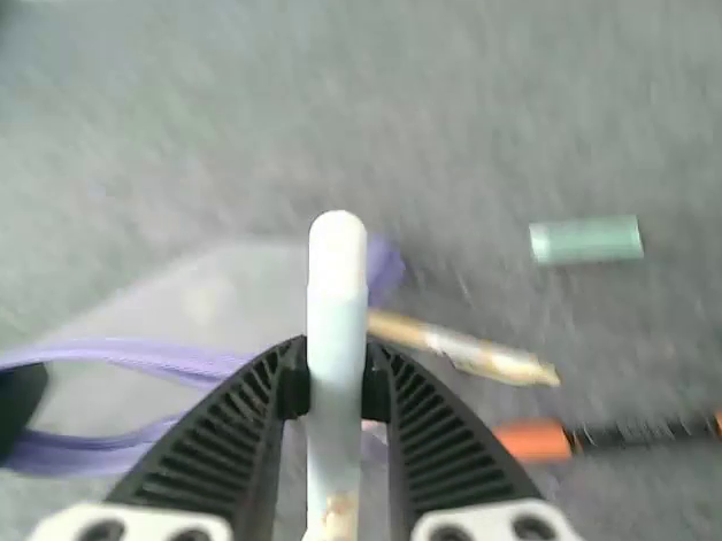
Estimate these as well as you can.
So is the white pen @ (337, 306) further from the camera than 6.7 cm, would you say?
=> Yes
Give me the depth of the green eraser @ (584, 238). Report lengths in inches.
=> Seen from the camera, the green eraser @ (584, 238) lies at a depth of 12.8 in.
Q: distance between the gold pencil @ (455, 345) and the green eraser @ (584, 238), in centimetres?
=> The green eraser @ (584, 238) lies at a distance from the gold pencil @ (455, 345) of about 10.8 cm.
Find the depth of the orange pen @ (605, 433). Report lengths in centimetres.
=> In this image, the depth of the orange pen @ (605, 433) is roughly 28.2 cm.
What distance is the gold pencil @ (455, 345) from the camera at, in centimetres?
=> From where the picture was taken, the gold pencil @ (455, 345) is about 31.0 cm away.
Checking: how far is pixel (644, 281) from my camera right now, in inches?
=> Measured from the camera, pixel (644, 281) is 12.1 in away.
